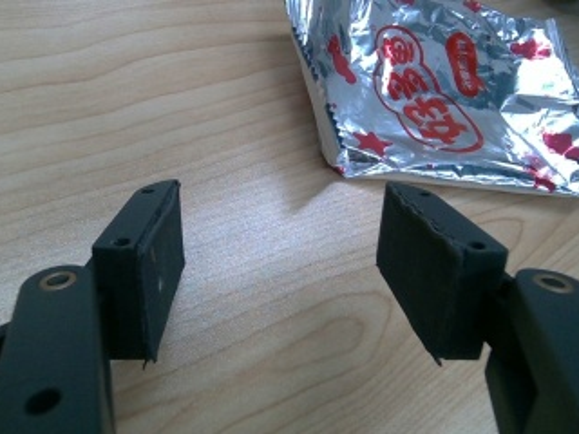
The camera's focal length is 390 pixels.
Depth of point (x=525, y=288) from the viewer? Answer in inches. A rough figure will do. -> 3 in
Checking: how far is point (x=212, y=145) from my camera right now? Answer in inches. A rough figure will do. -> 5 in
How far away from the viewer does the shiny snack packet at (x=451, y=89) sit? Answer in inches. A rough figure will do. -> 7 in
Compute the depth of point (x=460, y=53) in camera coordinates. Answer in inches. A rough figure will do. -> 7 in
